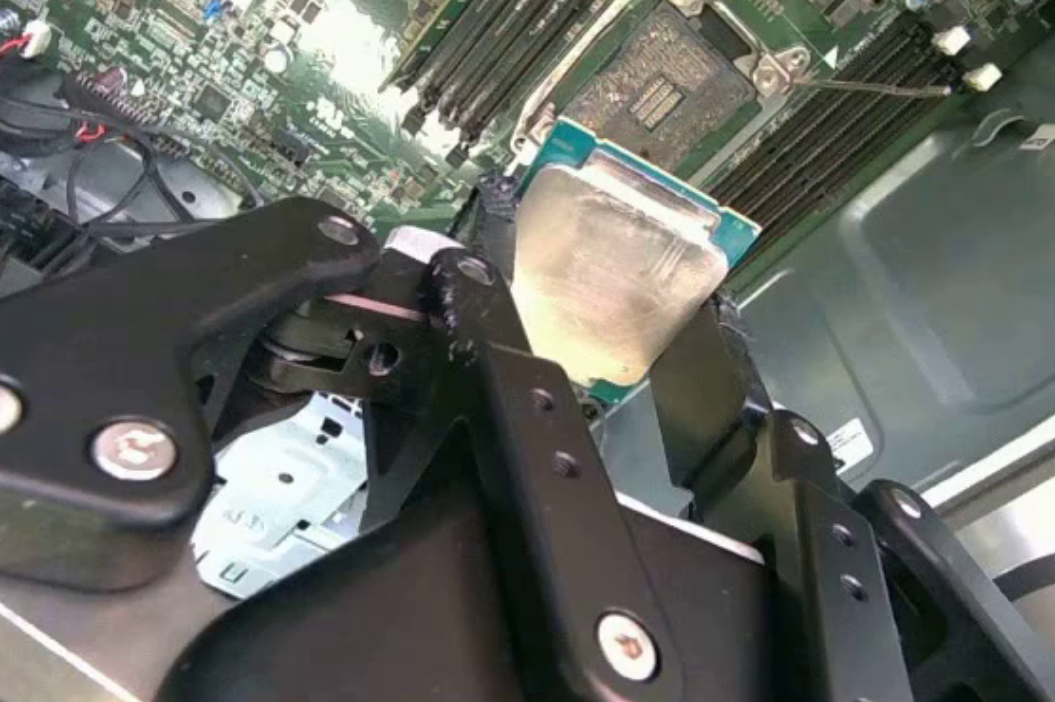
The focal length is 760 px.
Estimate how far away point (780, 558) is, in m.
0.090
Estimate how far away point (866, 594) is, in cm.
8.4
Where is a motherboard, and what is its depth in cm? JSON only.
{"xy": [372, 35], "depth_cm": 27.7}
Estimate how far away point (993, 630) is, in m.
0.092
